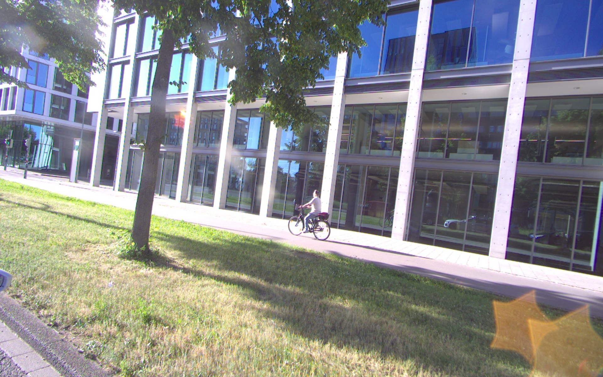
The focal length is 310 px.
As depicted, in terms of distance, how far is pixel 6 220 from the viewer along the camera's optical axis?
6973mm

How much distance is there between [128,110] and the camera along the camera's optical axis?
994 inches

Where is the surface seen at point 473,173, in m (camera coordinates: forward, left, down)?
(13.97, -7.69, -1.03)

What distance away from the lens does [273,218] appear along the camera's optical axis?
17107mm

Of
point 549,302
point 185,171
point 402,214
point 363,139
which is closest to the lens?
point 549,302

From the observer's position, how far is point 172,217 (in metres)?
13.2

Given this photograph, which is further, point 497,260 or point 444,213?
point 444,213

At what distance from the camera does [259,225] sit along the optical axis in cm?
1368

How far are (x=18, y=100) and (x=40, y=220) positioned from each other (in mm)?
43436

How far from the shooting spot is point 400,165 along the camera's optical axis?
13639mm

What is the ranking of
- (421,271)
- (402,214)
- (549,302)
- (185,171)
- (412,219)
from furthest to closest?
(185,171) > (412,219) > (402,214) > (421,271) > (549,302)

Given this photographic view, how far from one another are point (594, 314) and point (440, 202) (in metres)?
8.90

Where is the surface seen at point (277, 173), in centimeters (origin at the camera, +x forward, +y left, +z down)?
(1774, 147, -129)

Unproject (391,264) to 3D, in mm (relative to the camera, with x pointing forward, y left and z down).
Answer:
(8459, -2419, 1759)

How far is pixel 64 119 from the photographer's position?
4161 centimetres

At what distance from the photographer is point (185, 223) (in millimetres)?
11531

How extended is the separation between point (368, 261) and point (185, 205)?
46.1 ft

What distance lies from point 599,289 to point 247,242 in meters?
9.56

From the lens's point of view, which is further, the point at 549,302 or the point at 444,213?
the point at 444,213

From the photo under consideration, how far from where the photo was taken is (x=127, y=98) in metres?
25.4

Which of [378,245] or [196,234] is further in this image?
[378,245]

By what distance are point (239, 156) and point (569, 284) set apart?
18.1 m

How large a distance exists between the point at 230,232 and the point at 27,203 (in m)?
6.85
